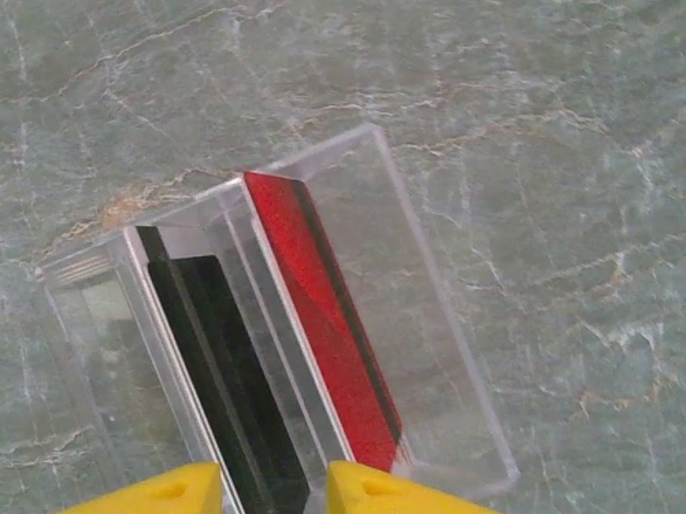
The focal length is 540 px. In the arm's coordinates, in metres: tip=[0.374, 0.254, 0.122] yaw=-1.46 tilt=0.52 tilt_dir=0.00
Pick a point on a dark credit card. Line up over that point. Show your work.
Dark credit card: at (233, 385)
Spot straight below the gripper: (258, 416)
Error right in the image ≈ -0.008 m
Error up in the image ≈ 0.009 m
Image right, in the arm's axes = (cos(yaw), sin(yaw)) = (cos(-1.46), sin(-1.46)) = (0.111, -0.994)
Image up, in the arm's axes = (-sin(yaw), cos(yaw)) = (0.994, 0.111)
Move = error right · image right + error up · image up = -0.008 · (0.111, -0.994) + 0.009 · (0.994, 0.111) = (0.008, 0.009) m
Goal = tip + move = (0.374, 0.254) + (0.008, 0.009) = (0.382, 0.263) m
Distance to move = √(0.008² + 0.009²) = 0.012 m
Lined up already (within 0.02 m)? 0.012 < 0.02, so yes
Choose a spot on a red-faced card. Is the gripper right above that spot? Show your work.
Red-faced card: at (322, 317)
Spot straight below the gripper: (258, 416)
Error right in the image ≈ 0.014 m
Error up in the image ≈ 0.030 m
Image right, in the arm's axes = (cos(yaw), sin(yaw)) = (cos(-1.46), sin(-1.46)) = (0.111, -0.994)
Image up, in the arm's axes = (-sin(yaw), cos(yaw)) = (0.994, 0.111)
Move = error right · image right + error up · image up = 0.014 · (0.111, -0.994) + 0.030 · (0.994, 0.111) = (0.031, -0.011) m
Goal = tip + move = (0.374, 0.254) + (0.031, -0.011) = (0.405, 0.243) m
Distance to move = √(0.031² + (-0.011)²) = 0.033 m
Lined up (within 0.02 m)? 0.033 ≥ 0.02, so no
